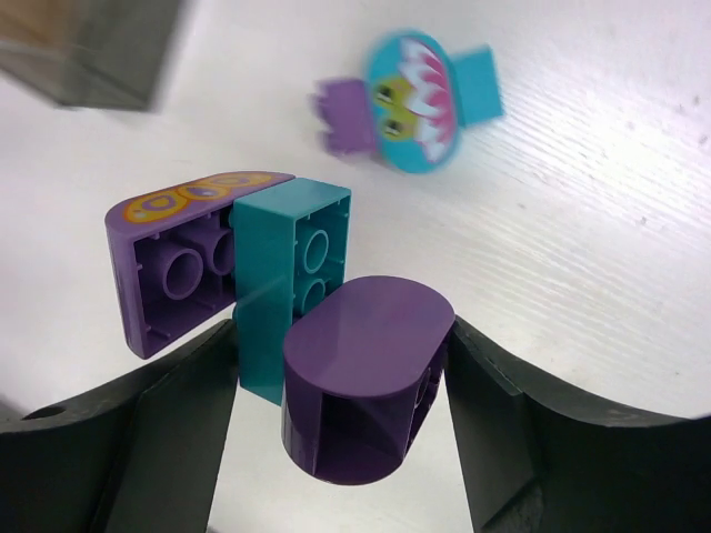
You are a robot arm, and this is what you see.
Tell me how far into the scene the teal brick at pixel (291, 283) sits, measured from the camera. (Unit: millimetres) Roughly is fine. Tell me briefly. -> Somewhere near 119 millimeters.
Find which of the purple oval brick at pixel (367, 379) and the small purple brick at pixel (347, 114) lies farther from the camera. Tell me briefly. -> Looks like the small purple brick.
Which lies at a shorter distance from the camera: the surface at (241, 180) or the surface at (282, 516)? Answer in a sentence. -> That would be the surface at (241, 180).
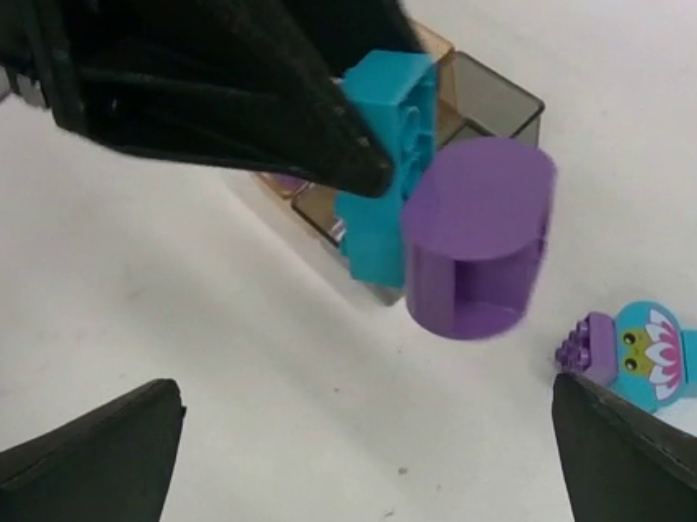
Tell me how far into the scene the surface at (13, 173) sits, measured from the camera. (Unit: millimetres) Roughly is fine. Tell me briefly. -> Somewhere near 597 millimeters.
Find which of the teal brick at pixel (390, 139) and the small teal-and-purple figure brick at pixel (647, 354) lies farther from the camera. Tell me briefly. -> Looks like the small teal-and-purple figure brick.
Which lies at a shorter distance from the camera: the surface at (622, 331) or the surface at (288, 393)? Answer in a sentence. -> That would be the surface at (622, 331).
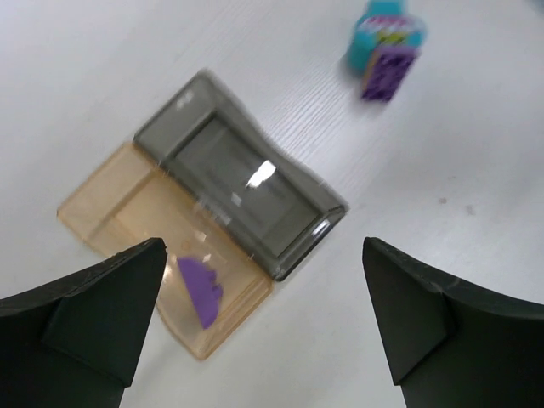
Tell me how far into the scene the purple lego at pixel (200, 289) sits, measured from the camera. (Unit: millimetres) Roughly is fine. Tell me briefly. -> Somewhere near 275 millimeters.
